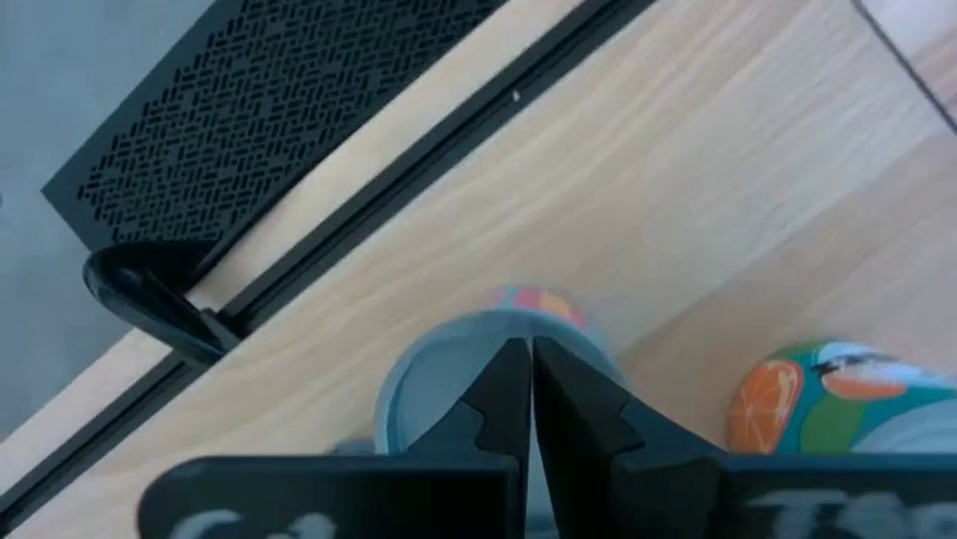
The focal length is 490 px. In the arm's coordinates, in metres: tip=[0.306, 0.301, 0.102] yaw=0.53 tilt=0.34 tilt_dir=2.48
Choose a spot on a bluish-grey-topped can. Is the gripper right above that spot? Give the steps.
Bluish-grey-topped can: at (450, 381)
Going straight down, the gripper lands at: (535, 323)
Error right in the image: about -0.021 m
Error up in the image: about -0.010 m
Image right, in the arm's axes = (cos(yaw), sin(yaw)) = (cos(0.53), sin(0.53)) = (0.863, 0.506)
Image up, in the arm's axes = (-sin(yaw), cos(yaw)) = (-0.506, 0.863)
Move = error right * image right + error up * image up = -0.021 * (0.863, 0.506) + (-0.010) * (-0.506, 0.863) = (-0.013, -0.019) m
Goal = tip + move = (0.306, 0.301) + (-0.013, -0.019) = (0.293, 0.282) m
Length of the move = sqrt((-0.013)^2 + (-0.019)^2) = 0.023 m
Lined up (within 0.02 m)? 0.023 >= 0.02, so no
